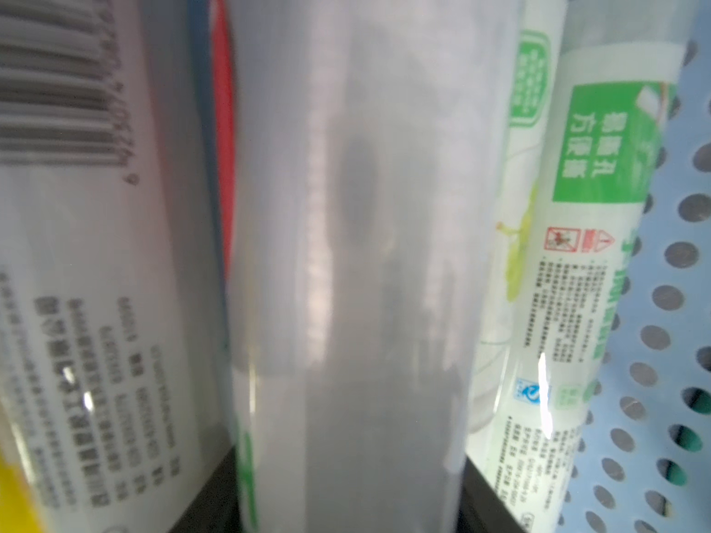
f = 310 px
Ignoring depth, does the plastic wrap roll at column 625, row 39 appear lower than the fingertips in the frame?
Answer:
no
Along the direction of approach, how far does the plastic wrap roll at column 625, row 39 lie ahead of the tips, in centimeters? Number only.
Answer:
3.8
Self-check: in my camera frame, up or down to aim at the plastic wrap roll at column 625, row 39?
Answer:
up
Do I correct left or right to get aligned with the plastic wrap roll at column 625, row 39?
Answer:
right
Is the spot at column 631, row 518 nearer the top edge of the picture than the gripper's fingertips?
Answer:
no
